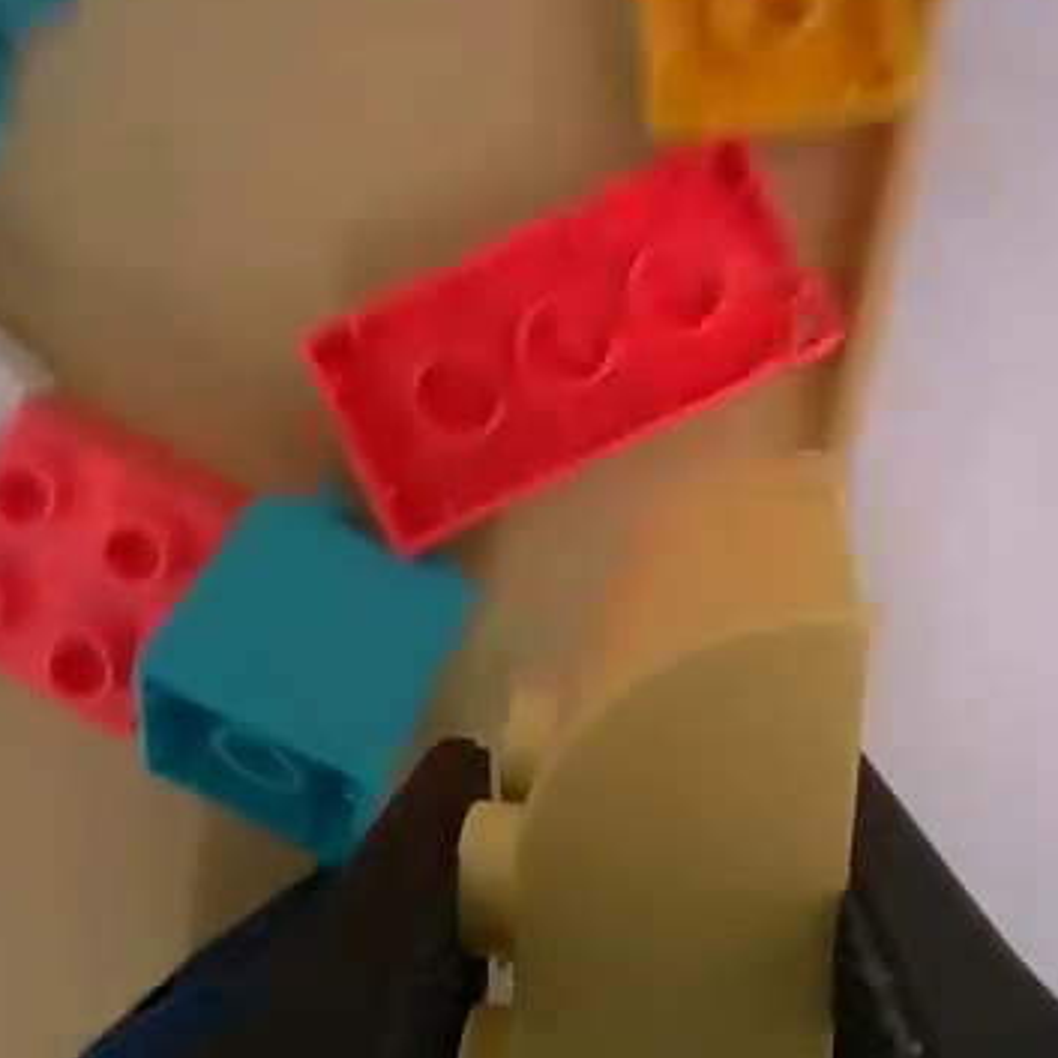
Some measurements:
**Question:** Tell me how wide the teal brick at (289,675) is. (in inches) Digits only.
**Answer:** 1.3

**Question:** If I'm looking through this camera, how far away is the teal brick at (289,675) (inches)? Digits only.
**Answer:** 5.5

